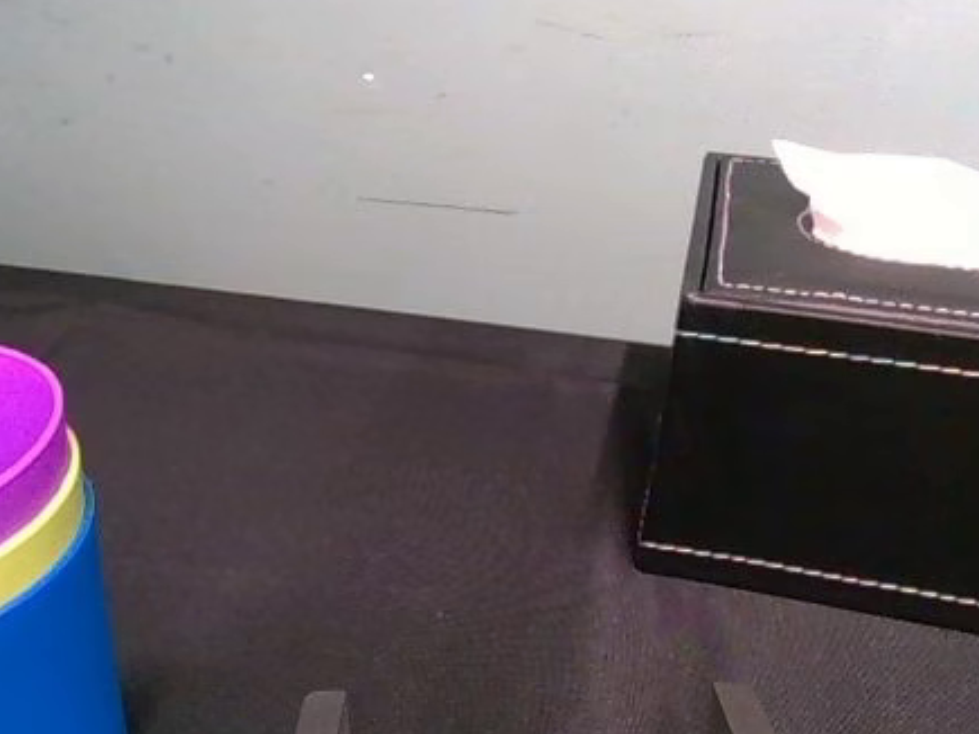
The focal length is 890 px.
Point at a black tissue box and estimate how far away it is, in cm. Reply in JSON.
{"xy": [941, 446], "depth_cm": 22.9}
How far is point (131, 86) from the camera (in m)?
0.67
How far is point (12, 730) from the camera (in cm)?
16.6
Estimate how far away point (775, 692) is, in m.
0.24
